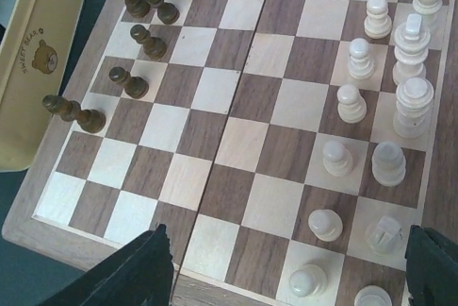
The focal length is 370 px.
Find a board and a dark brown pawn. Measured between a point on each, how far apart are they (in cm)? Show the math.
Board: at (213, 157), depth ≈ 22.5 cm
Dark brown pawn: at (91, 120), depth ≈ 25.0 cm
Gap across the image ≈ 9.0 cm
Depth gap = 25.0 − 22.5 = 2.5 cm
Distance = √(gap across the image² + depth gap²) = √(9.0² + 2.5²) = 9.3 cm
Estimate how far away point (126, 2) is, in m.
0.271
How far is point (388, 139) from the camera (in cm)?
20.0
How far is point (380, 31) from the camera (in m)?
0.218
